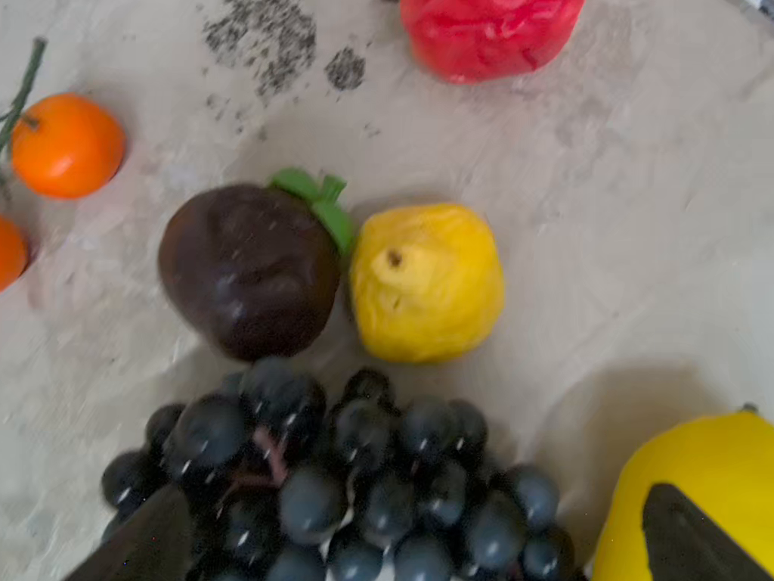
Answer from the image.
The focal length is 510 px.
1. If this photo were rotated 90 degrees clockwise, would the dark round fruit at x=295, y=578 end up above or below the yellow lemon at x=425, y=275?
Above
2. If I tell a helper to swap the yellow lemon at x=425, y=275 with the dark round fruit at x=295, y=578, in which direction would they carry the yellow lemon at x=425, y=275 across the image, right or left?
Left
